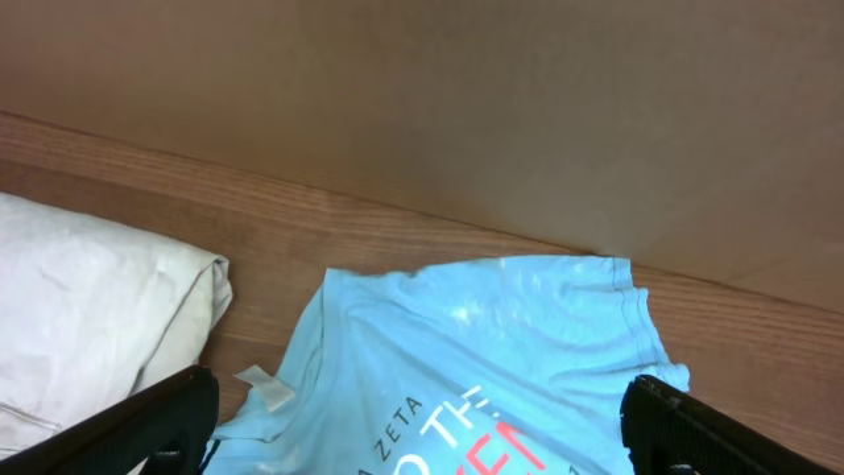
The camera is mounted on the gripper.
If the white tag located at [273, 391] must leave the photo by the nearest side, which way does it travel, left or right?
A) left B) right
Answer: A
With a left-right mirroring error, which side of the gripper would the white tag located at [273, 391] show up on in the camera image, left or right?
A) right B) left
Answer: A
